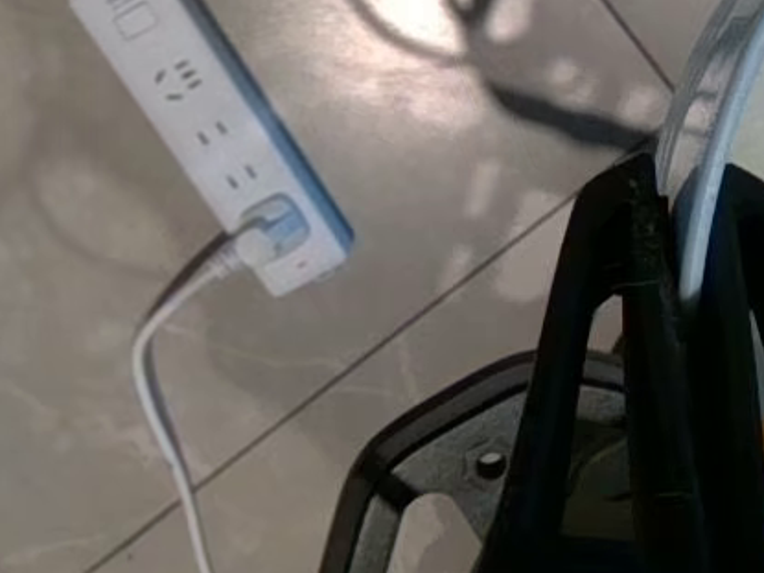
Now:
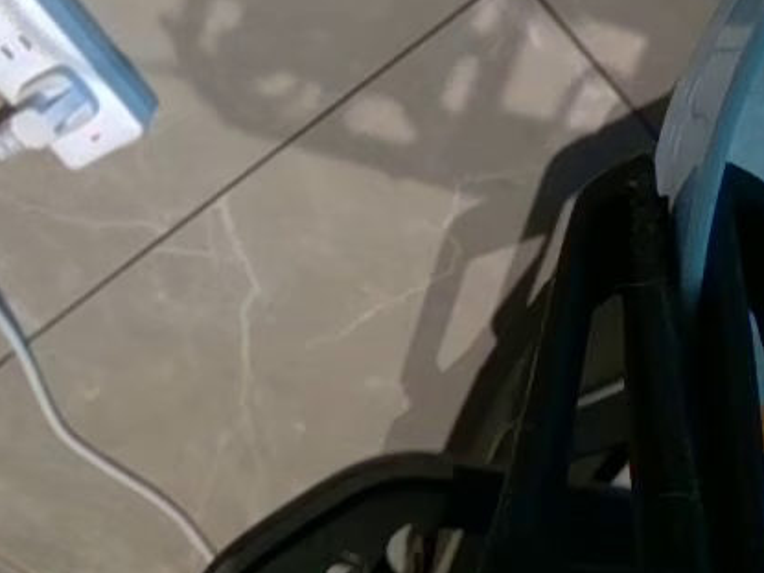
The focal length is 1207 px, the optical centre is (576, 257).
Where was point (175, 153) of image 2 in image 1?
[362, 290]
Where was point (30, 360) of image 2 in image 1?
[194, 510]
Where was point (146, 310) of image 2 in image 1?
[315, 453]
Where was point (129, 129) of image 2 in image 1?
[334, 256]
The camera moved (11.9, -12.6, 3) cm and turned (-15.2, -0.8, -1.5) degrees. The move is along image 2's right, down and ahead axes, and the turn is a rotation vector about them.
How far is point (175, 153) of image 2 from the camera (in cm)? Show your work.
Same point in image 1: (362, 290)
Lens distortion: small
Without the rotation = (362, 290) rotated by (15.2, 0.8, 1.5) degrees = (377, -41)
Parallax in x = 377 − 175 = 202 px
Pixels from centre = 377 − 576 = -199 px
Depth = (focal length × move right − pixels from centre × move ahead) ÷ parallax = (1207 × 11.9 − (-199) × 3) ÷ 202 = (14363.3 − (-597)) ÷ 202 = 14960.3 ÷ 202 = 74.1 cm
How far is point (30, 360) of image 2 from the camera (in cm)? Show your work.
Same point in image 1: (194, 510)
Lens distortion: small
Without the rotation = (194, 510) rotated by (15.2, 0.8, 1.5) degrees = (217, 176)
Parallax in x = 217 − 30 = 187 px
Pixels from centre = 217 − 576 = -359 px
Depth = (focal length × move right − pixels from centre × move ahead) ÷ parallax = (1207 × 11.9 − (-359) × 3) ÷ 187 = (14363.3 − (-1077)) ÷ 187 = 15440.3 ÷ 187 = 82.6 cm
